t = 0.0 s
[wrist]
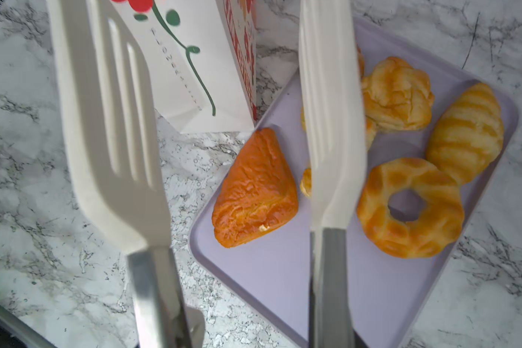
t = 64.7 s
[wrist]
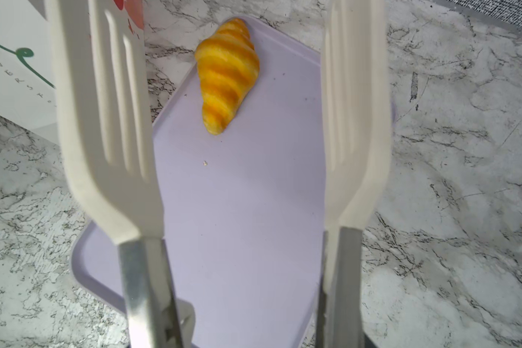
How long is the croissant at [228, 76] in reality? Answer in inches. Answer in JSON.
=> {"answer_in": 4.5}
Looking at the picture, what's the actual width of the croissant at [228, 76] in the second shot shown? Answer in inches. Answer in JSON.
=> {"answer_in": 2.9}
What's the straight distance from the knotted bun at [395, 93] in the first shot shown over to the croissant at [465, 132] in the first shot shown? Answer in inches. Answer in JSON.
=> {"answer_in": 3.3}
